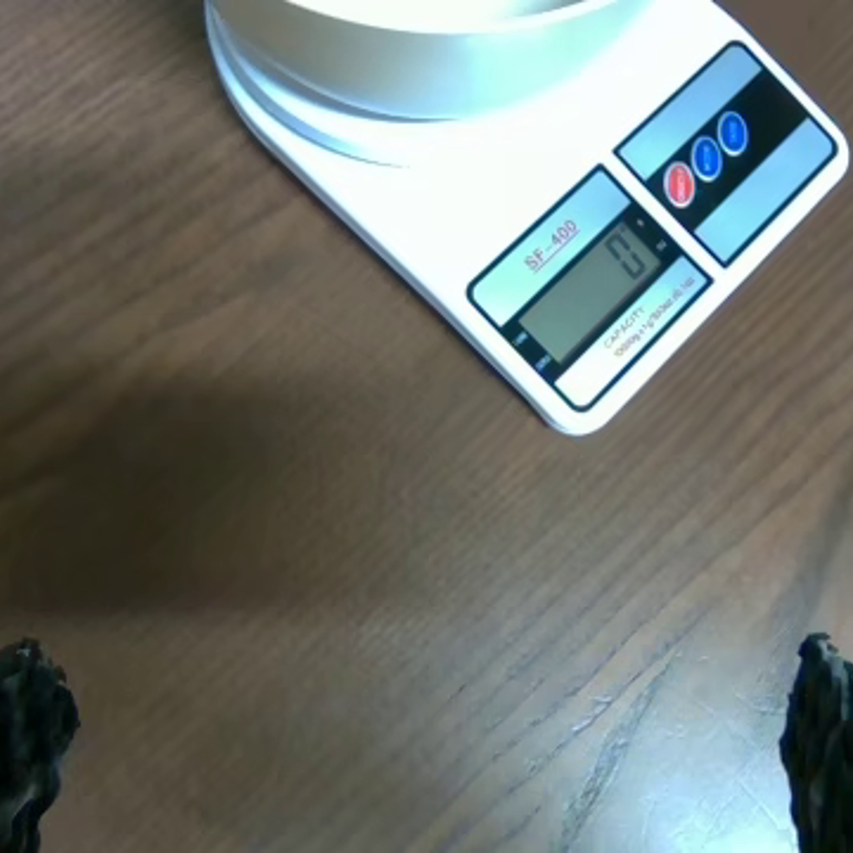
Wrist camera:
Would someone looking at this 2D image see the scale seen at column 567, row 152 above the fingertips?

Yes.

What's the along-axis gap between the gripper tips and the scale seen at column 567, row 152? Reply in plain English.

The forward offset of the scale seen at column 567, row 152 from the gripper's fingertips along the gripper's pointing direction is 20.0 centimeters.

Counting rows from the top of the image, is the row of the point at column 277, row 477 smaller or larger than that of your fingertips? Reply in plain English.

The row number is smaller for the point at column 277, row 477.

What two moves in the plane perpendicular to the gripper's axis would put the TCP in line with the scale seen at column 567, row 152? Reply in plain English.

The in-plane displacement from the gripper axis to the scale seen at column 567, row 152 amounts to 4.4 centimeters right and 4.1 centimeters up.

